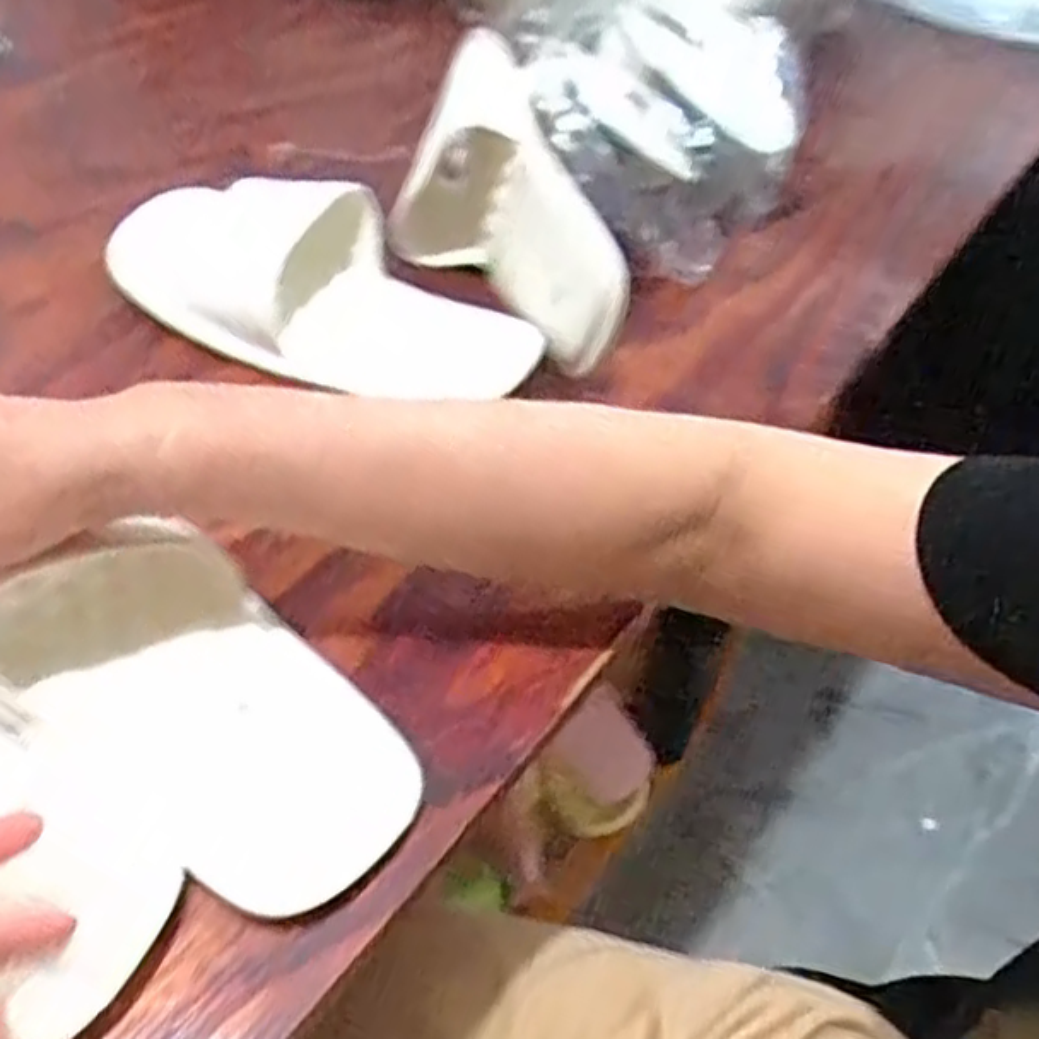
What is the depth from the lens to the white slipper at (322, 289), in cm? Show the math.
Edge pixels: (111, 232), (544, 340)
Actual size parallel to the image plane ≈ 21.8 cm
Size in the image = √((544 - 111)² + (340 - 232)²) = 446 px
Focal length ≈ 1030 px
Depth = focal length · actual size / size in the image = 1030 · 21.8 / 446 = 50.3 cm
